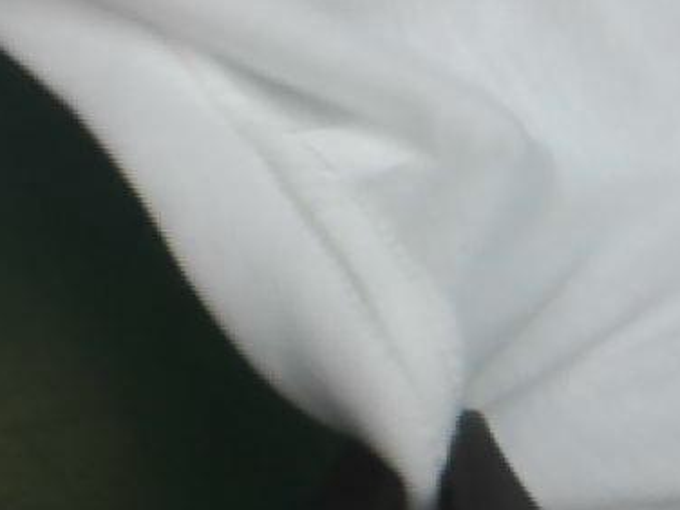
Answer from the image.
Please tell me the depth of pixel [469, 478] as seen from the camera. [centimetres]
~9.5 cm
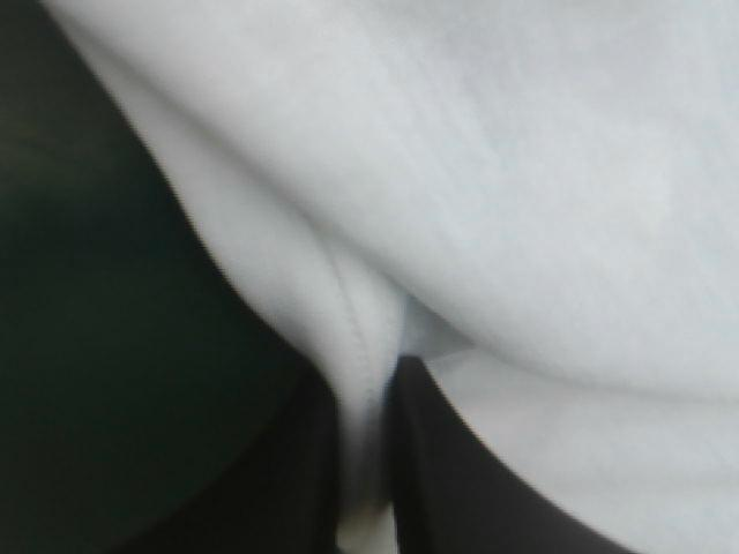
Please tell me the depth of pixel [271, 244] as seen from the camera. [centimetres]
~9.4 cm
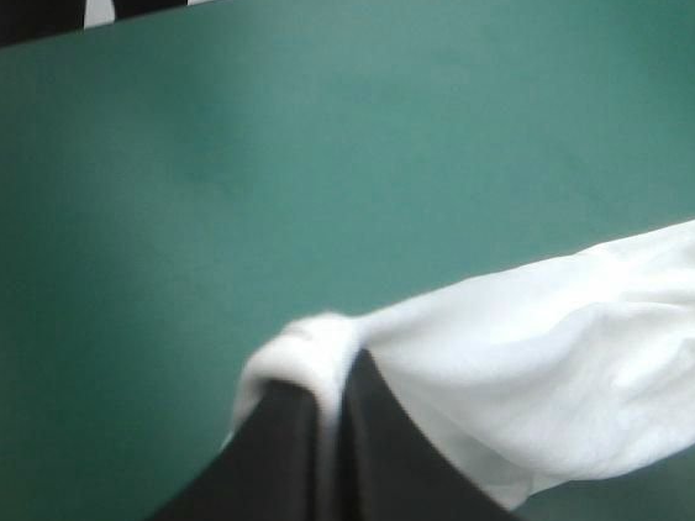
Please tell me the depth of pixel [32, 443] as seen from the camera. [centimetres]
~43.0 cm
